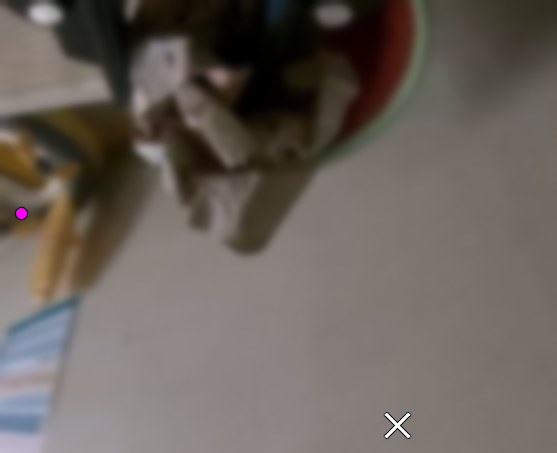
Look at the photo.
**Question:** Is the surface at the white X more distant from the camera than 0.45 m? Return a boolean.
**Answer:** False

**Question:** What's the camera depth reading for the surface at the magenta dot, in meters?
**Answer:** Roughly 0.888 m

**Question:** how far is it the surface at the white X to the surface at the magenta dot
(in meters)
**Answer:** Roughly 0.937 m

